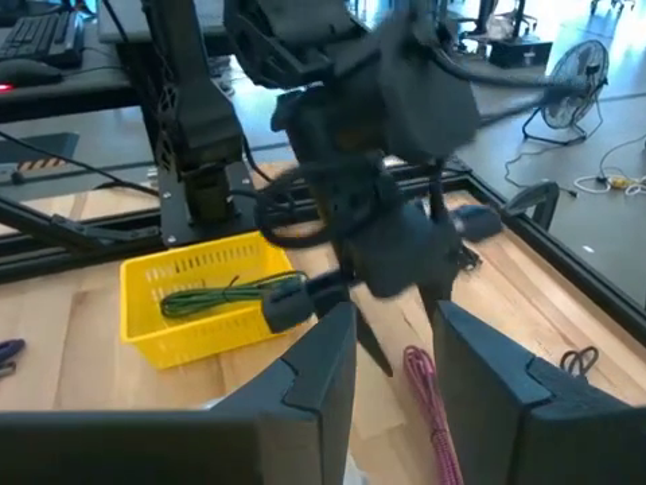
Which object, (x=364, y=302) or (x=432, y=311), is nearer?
(x=432, y=311)

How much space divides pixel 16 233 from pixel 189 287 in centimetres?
25.0

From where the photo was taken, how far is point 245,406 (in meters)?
0.058

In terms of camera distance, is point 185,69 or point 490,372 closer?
point 490,372

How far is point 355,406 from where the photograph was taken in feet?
1.207

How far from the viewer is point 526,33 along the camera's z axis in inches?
170.03

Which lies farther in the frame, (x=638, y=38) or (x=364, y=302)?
(x=638, y=38)

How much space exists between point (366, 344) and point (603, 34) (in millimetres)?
5679

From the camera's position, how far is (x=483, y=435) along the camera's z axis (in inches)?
2.91

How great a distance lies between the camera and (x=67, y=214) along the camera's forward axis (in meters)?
0.611

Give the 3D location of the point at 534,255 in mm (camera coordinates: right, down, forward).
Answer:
(261, 16, 516)

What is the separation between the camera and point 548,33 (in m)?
4.351

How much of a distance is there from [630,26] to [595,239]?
175.83 inches

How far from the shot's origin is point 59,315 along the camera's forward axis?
1.528ft

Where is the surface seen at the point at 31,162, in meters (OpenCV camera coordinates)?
(-1.656, -0.457, 2.614)

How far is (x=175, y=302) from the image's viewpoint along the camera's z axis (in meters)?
0.430

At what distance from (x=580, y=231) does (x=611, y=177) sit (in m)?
0.633
